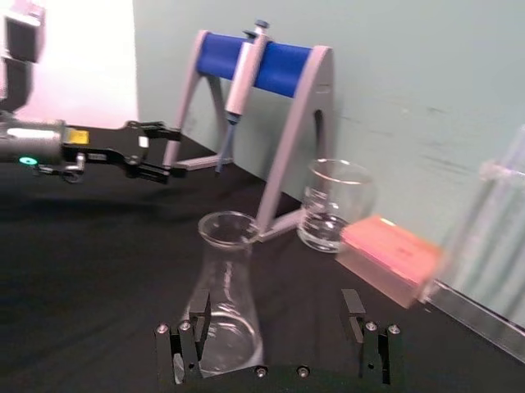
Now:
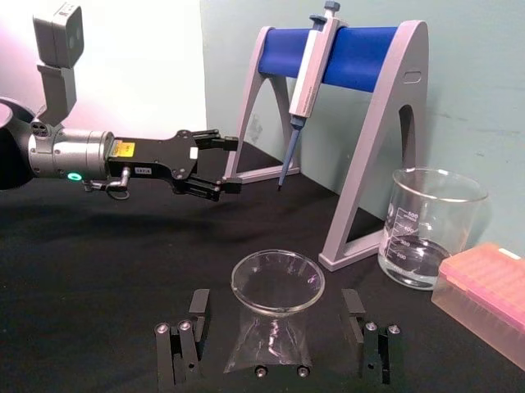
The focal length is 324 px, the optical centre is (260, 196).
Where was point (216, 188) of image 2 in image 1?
[166, 173]
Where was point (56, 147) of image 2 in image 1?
[10, 133]
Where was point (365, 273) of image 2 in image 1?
[288, 242]
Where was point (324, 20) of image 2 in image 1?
[255, 35]
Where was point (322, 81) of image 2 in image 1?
[254, 85]
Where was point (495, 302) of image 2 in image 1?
[376, 254]
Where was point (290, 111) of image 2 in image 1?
[227, 109]
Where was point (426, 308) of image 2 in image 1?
[333, 265]
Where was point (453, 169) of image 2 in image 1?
[352, 160]
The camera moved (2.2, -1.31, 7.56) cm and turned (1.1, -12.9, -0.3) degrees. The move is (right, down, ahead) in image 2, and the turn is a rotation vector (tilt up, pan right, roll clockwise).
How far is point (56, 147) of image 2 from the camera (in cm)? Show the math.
Match in image 1: (10, 133)
Lens distortion: small
With the camera's turn undone = (10, 133) rotated by (-1.1, 12.9, 0.3) degrees = (111, 146)
Parallax in x = 111 - 56 = 55 px
Pixels from centre = 111 - 260 = -149 px
Depth = (focal length · move right - pixels from centre · move ahead) / parallax = (324 · 2.2 - (-149) · 7.56) / 55 = (712.8 - (-1126.44)) / 55 = 1839.24 / 55 = 33.4 cm
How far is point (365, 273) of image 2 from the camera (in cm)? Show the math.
Match in image 1: (288, 242)
Lens distortion: small
With the camera's turn undone = (288, 242) rotated by (-1.1, 12.9, 0.3) degrees = (364, 251)
Parallax in y = 251 - 273 = -22 px
Pixels from centre = 251 - 196 = 55 px
Depth = (focal length · move down - pixels from centre · move ahead) / parallax = (324 · (-1.31) - 55 · 7.56) / (-22) = (-424.44 - 415.8) / (-22) = -840.24 / (-22) = 38.2 cm
